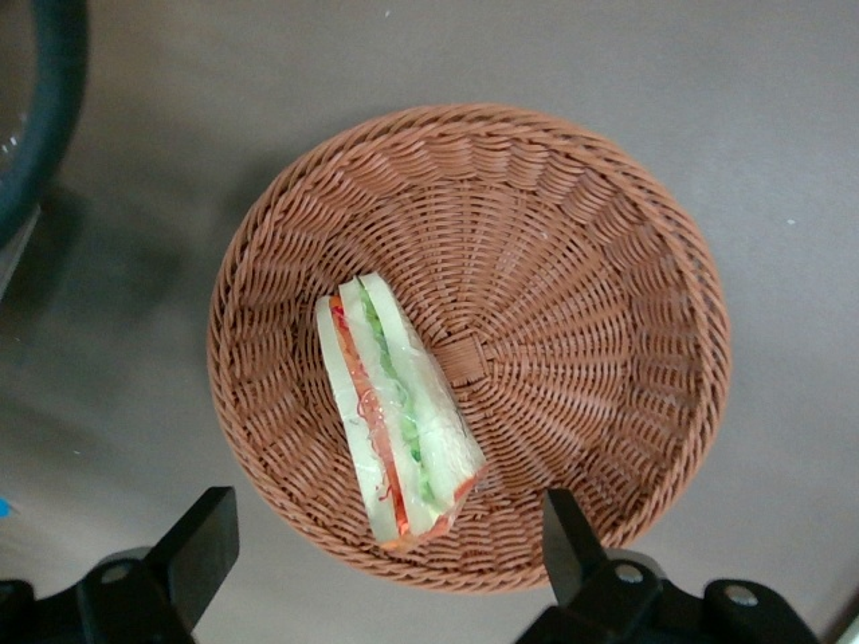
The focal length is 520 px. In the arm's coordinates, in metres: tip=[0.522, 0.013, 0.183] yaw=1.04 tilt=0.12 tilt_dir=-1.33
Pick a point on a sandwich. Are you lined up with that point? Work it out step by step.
Sandwich: at (419, 462)
Going straight down, the gripper lands at: (428, 370)
Error right in the picture ≈ -0.001 m
Error up in the picture ≈ -0.033 m
Picture right, in the arm's axes = (cos(yaw), sin(yaw)) = (cos(1.04), sin(1.04)) = (0.506, 0.862)
Picture up, in the arm's axes = (-sin(yaw), cos(yaw)) = (-0.862, 0.506)
Move = error right · picture right + error up · picture up = -0.001 · (0.506, 0.862) + (-0.033) · (-0.862, 0.506) = (0.028, -0.018) m
New position = tip + move = (0.522, 0.013) + (0.028, -0.018) = (0.550, -0.005) m
Length of the move = √(0.028² + (-0.018)²) = 0.033 m
Lined up (within 0.02 m)? 0.033 ≥ 0.02, so no
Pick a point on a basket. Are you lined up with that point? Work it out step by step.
Basket: at (556, 281)
Going straight down, the gripper lands at: (428, 370)
Error right in the picture ≈ 0.073 m
Error up in the picture ≈ 0.041 m
Picture right, in the arm's axes = (cos(yaw), sin(yaw)) = (cos(1.04), sin(1.04)) = (0.506, 0.862)
Picture up, in the arm's axes = (-sin(yaw), cos(yaw)) = (-0.862, 0.506)
Move = error right · picture right + error up · picture up = 0.073 · (0.506, 0.862) + 0.041 · (-0.862, 0.506) = (0.002, 0.084) m
New position = tip + move = (0.522, 0.013) + (0.002, 0.084) = (0.524, 0.097) m
Length of the move = √(0.002² + 0.084²) = 0.084 m
Lined up (within 0.02 m)? 0.084 ≥ 0.02, so no
